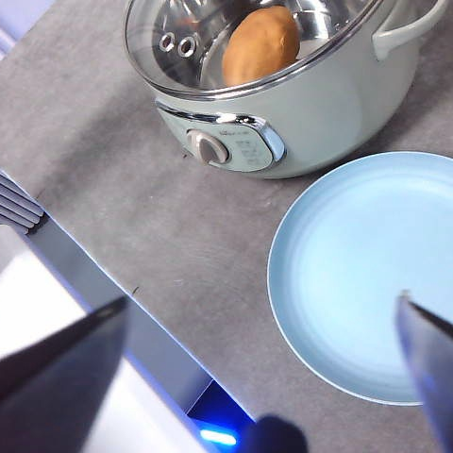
To put the plate at x=417, y=222 at the image centre by turning the camera, should the camera turn right or left?
right

Is the plate at x=417, y=222 less or more of a hazard to an arm working on the left side of the view than to one on the right?
less

Suppose the knob stays put and the gripper edges right from the camera's view. Does the gap between them shrink?
no

Would the lid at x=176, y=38 survive a crop that discards everything to the right of the gripper?
yes

